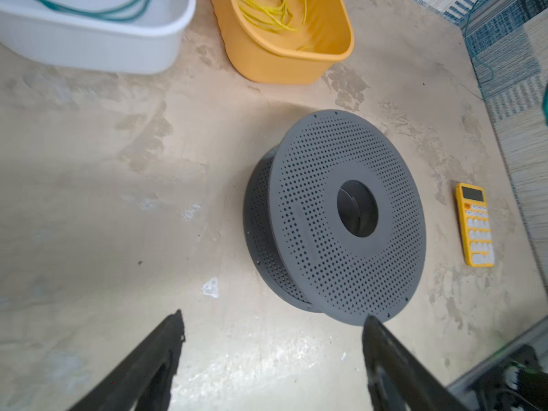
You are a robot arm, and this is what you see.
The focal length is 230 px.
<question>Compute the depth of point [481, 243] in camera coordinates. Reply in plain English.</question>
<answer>That's 0.419 m.</answer>
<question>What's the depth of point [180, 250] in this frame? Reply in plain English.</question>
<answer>I'd say 0.212 m.</answer>
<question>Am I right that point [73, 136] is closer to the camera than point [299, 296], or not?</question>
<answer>Yes</answer>
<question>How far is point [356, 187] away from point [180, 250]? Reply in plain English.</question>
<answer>~0.190 m</answer>
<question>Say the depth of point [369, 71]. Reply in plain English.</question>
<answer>Estimated at 0.402 m.</answer>
